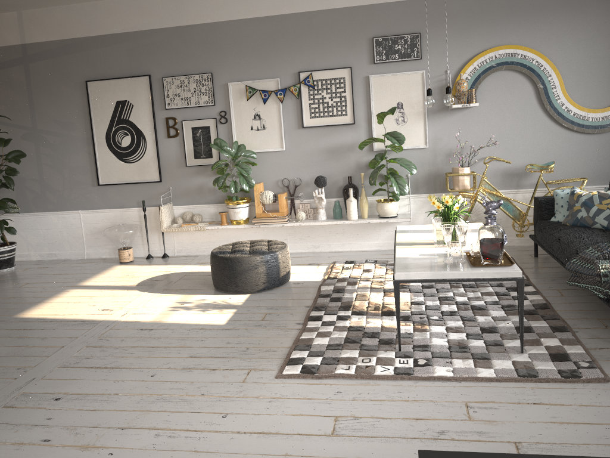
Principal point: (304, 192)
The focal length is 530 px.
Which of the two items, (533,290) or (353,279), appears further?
(353,279)

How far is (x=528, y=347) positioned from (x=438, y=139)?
113 inches

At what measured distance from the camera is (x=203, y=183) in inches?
240

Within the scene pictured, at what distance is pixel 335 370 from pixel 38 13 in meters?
5.55

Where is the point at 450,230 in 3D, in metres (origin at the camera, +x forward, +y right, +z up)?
(3.21, 0.89, -0.23)

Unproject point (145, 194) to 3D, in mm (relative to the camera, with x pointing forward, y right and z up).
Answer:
(6253, -1898, -21)

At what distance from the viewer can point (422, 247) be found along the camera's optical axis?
366cm

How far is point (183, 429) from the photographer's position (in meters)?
2.53

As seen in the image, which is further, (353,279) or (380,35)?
(380,35)

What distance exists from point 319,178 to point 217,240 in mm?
1469

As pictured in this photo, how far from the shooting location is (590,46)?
5210 millimetres

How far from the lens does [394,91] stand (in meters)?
5.57

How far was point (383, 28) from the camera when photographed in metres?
5.53

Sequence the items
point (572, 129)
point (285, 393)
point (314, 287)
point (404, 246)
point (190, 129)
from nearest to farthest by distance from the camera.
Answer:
point (285, 393) < point (404, 246) < point (314, 287) < point (572, 129) < point (190, 129)

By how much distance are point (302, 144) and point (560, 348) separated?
3478 millimetres

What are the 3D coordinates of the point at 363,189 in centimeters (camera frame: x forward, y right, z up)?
(557, 62, 4)

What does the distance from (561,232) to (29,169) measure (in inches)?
233

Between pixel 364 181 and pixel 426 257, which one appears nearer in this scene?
pixel 426 257

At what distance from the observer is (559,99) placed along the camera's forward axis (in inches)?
208

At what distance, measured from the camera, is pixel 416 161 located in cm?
565

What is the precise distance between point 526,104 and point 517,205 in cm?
105

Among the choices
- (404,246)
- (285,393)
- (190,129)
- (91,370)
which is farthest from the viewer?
(190,129)

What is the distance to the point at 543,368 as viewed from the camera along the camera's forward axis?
2.83 m
